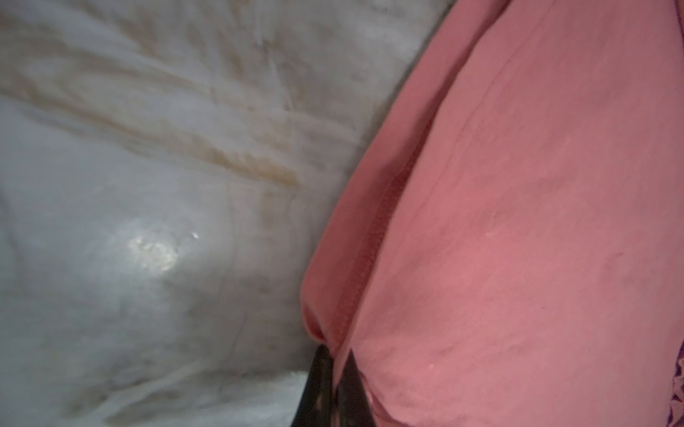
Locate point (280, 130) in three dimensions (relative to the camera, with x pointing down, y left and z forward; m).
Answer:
(-0.025, 0.017, 0.070)

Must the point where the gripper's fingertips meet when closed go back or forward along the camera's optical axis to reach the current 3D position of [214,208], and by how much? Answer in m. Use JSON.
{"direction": "back", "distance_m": 0.025}

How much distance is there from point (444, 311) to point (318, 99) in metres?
0.09

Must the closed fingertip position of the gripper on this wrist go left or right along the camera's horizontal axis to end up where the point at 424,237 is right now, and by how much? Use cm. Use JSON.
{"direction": "right", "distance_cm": 3.3}

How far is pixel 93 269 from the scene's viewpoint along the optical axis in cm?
6.3

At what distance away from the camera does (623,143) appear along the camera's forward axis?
111 millimetres

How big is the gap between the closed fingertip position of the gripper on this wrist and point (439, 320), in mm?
45

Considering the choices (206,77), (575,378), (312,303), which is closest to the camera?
(206,77)

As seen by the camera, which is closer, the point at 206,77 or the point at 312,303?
the point at 206,77

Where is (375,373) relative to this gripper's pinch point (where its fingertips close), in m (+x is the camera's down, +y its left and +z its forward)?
(0.007, -0.016, 0.003)

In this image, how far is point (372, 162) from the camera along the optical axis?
0.262ft

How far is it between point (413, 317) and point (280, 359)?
54 millimetres

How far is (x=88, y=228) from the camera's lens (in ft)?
0.20

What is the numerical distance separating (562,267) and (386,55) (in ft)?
0.41

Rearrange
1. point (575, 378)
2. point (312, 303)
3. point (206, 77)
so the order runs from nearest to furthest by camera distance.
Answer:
1. point (206, 77)
2. point (312, 303)
3. point (575, 378)

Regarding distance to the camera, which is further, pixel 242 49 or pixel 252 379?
pixel 252 379

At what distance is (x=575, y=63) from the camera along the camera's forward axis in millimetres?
93

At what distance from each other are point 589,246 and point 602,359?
92 millimetres

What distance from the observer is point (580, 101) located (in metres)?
0.10

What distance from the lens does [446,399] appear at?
111 mm

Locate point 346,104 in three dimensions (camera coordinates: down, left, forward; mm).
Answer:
(-34, -2, 74)

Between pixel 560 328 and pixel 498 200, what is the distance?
89 mm

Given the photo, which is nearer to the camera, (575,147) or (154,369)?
(154,369)

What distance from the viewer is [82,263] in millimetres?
62

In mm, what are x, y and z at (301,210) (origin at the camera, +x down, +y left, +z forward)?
(-3, 12, 78)

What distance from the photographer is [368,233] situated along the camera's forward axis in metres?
0.09

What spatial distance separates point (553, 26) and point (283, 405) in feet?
0.55
